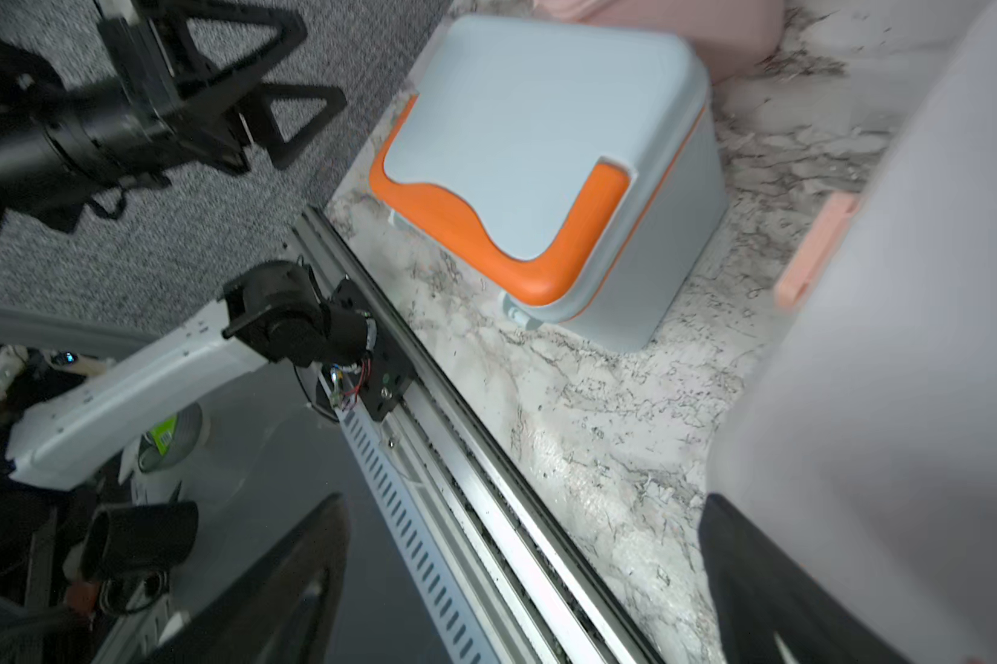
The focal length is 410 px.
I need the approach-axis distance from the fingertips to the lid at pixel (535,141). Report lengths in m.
Around 0.185 m.

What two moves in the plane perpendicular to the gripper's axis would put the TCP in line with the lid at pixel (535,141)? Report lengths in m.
Right 0.003 m, then up 0.055 m.

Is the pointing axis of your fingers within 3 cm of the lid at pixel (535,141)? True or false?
False.

